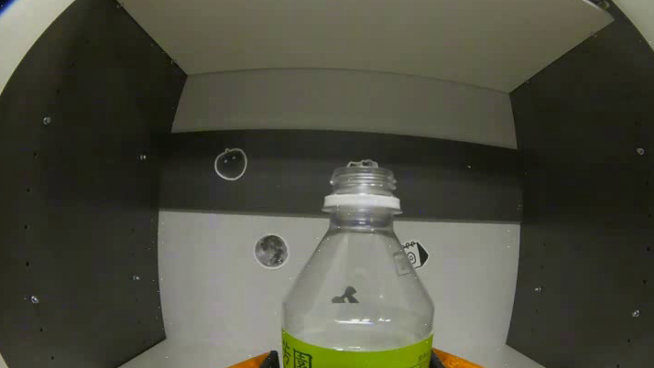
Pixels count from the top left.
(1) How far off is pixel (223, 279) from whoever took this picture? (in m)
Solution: approx. 0.310 m
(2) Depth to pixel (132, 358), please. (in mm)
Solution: approx. 218 mm
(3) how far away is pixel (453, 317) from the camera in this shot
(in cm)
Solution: approx. 30.2 cm
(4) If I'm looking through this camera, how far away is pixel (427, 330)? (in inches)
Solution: approx. 3.3 in
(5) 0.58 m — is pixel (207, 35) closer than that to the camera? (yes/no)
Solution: yes
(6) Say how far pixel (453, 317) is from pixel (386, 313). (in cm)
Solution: approx. 29.4 cm
